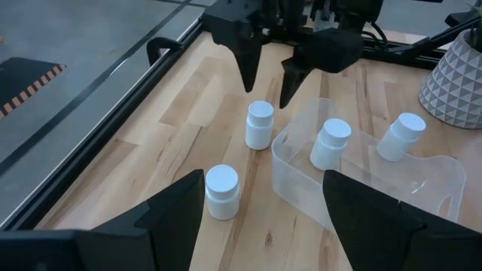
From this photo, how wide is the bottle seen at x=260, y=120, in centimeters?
3.8cm.

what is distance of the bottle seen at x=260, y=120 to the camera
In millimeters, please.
352mm.

